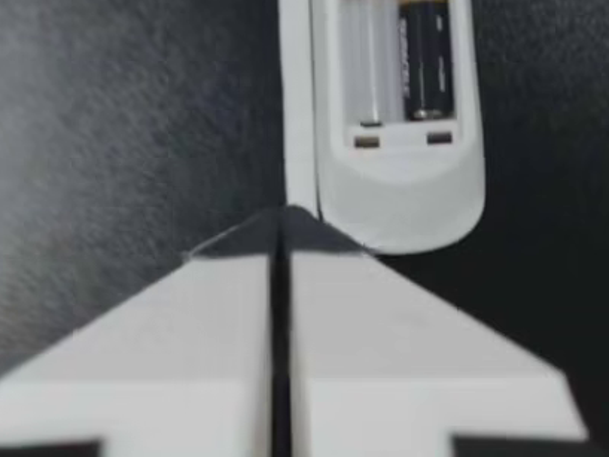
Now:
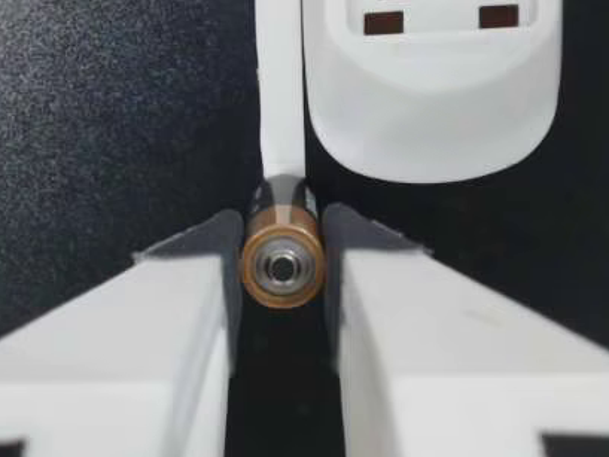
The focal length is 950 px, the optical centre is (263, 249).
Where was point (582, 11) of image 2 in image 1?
[500, 147]
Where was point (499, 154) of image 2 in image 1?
[446, 232]
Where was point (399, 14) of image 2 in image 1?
[377, 137]
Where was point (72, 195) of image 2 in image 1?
[157, 270]
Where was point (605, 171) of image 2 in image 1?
[525, 253]
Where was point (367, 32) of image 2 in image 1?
[356, 146]
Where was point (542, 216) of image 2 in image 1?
[484, 285]
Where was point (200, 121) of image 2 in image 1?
[247, 219]
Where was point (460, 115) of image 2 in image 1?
[419, 203]
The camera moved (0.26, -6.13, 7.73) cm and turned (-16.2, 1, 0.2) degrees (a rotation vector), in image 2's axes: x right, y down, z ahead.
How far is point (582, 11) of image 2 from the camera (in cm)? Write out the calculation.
In image 1: (500, 147)
Lens distortion: small
Corrected for the turn = (500, 147) rotated by (16.2, -1, -0.2) degrees = (498, -141)
Shift in y = -141 - 11 = -152 px
Pixels from centre = -141 - 249 = -390 px
Depth = (focal length * move down - pixels from centre * move ahead) / shift = (950 * (-6.13) - (-390) * 7.73) / (-152) = (-5823.5 - (-3014.7)) / (-152) = -2808.8 / (-152) = 18.5 cm
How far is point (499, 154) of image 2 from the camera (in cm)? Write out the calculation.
In image 1: (446, 232)
Lens distortion: small
Corrected for the turn = (446, 232) rotated by (16.2, -1, -0.2) degrees = (436, -46)
Shift in y = -46 - 154 = -200 px
Pixels from centre = -46 - 249 = -295 px
Depth = (focal length * move down - pixels from centre * move ahead) / shift = (950 * (-6.13) - (-295) * 7.73) / (-200) = (-5823.5 - (-2280.35)) / (-200) = -3543.15 / (-200) = 17.7 cm
